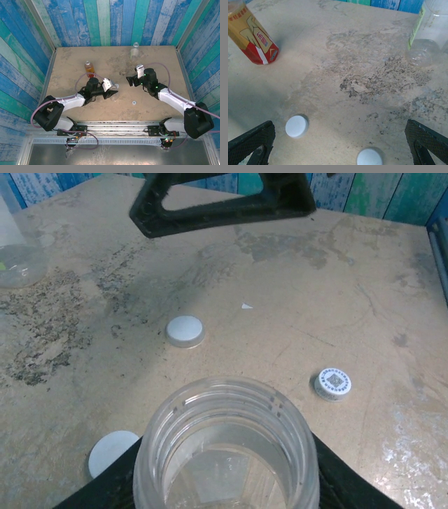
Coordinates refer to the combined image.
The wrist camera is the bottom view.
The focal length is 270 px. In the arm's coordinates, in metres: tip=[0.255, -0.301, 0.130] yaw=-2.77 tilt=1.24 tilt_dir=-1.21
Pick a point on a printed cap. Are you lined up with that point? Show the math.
Printed cap: pixel (332, 383)
Spot straight below the gripper: (227, 439)
Offset right in the image ≈ 0.095 m
Offset up in the image ≈ 0.099 m
Image right, in the arm's axes = (cos(yaw), sin(yaw)) = (cos(-2.77), sin(-2.77)) = (-0.932, -0.363)
Image up, in the arm's axes = (-sin(yaw), cos(yaw)) = (0.363, -0.932)
Move = offset right · image right + offset up · image up = 0.095 · (-0.932, -0.363) + 0.099 · (0.363, -0.932) = (-0.053, -0.127) m
New position = tip + move = (0.255, -0.301) + (-0.053, -0.127) = (0.202, -0.428) m
Distance to move = √((-0.053)² + (-0.127)²) = 0.138 m
Lined up (within 0.02 m)? 0.138 ≥ 0.02, so no
